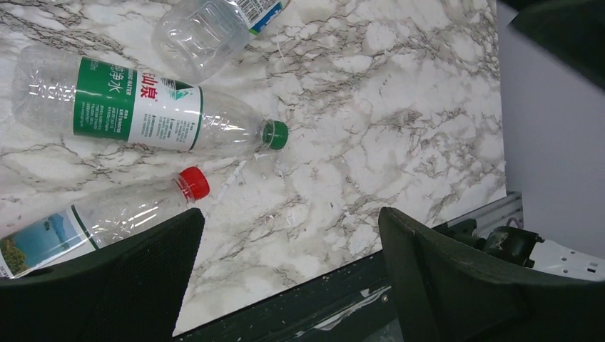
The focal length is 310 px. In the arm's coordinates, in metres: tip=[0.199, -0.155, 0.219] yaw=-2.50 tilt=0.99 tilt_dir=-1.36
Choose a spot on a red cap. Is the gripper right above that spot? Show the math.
Red cap: at (194, 178)
Going straight down, the gripper lands at: (198, 192)
Error right in the picture ≈ -0.003 m
Error up in the picture ≈ 0.012 m
Picture right, in the arm's axes = (cos(yaw), sin(yaw)) = (cos(-2.50), sin(-2.50)) = (-0.801, -0.598)
Picture up, in the arm's axes = (-sin(yaw), cos(yaw)) = (0.598, -0.801)
Move = error right · picture right + error up · picture up = -0.003 · (-0.801, -0.598) + 0.012 · (0.598, -0.801) = (0.010, -0.008) m
Target = tip + move = (0.199, -0.155) + (0.010, -0.008) = (0.209, -0.163) m
Length of the move = √(0.010² + (-0.008)²) = 0.013 m
Lined up (within 0.02 m)? 0.013 < 0.02, so yes
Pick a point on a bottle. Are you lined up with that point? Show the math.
Bottle: at (80, 96)
Going straight down, the gripper lands at: (198, 192)
Error right in the picture ≈ -0.089 m
Error up in the picture ≈ 0.074 m
Picture right, in the arm's axes = (cos(yaw), sin(yaw)) = (cos(-2.50), sin(-2.50)) = (-0.801, -0.598)
Picture up, in the arm's axes = (-sin(yaw), cos(yaw)) = (0.598, -0.801)
Move = error right · picture right + error up · picture up = -0.089 · (-0.801, -0.598) + 0.074 · (0.598, -0.801) = (0.116, -0.006) m
Target = tip + move = (0.199, -0.155) + (0.116, -0.006) = (0.315, -0.161) m
Length of the move = √(0.116² + (-0.006)²) = 0.116 m
Lined up (within 0.02 m)? 0.116 ≥ 0.02, so no
